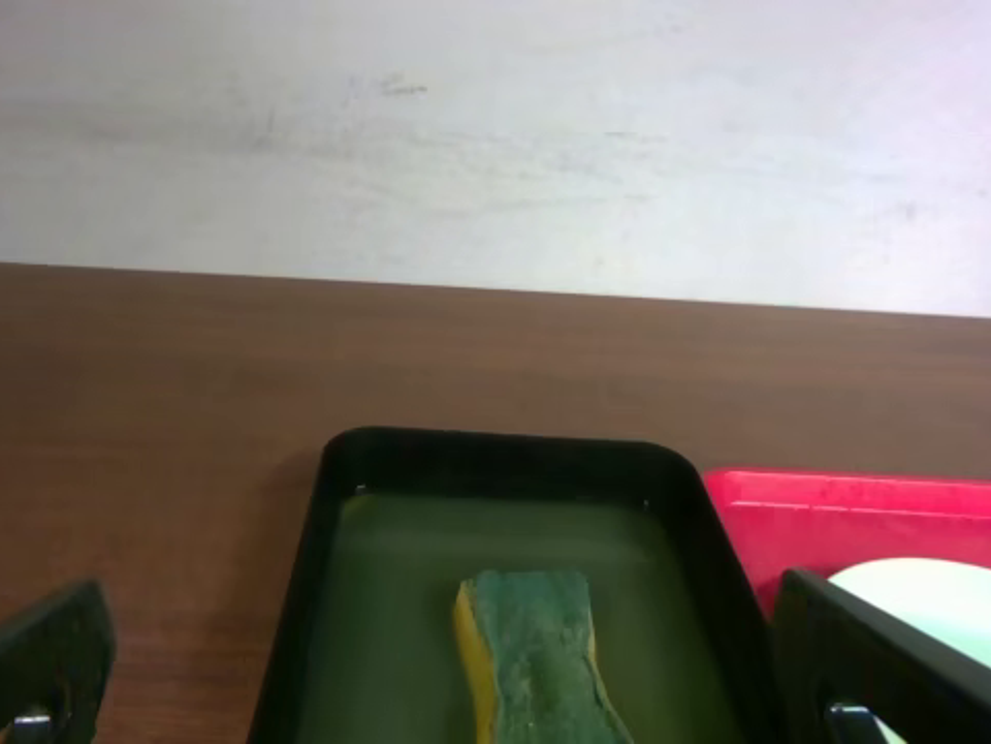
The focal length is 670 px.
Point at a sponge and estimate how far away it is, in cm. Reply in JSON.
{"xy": [523, 629], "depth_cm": 26.2}
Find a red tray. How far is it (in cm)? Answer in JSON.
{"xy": [818, 523], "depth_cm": 36.6}
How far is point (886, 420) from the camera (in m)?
0.47
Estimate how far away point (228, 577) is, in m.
0.31
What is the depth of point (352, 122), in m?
0.55
